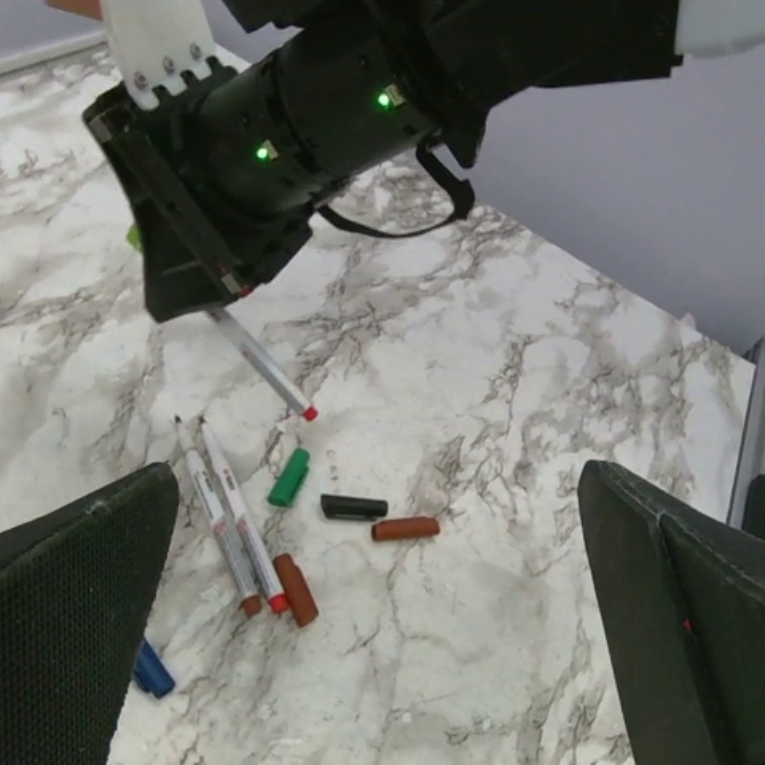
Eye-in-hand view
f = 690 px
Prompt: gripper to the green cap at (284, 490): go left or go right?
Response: left

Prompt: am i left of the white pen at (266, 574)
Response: no

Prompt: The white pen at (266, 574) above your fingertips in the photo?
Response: no

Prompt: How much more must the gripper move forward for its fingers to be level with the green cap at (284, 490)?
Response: 0.139 m

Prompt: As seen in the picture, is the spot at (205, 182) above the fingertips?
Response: yes

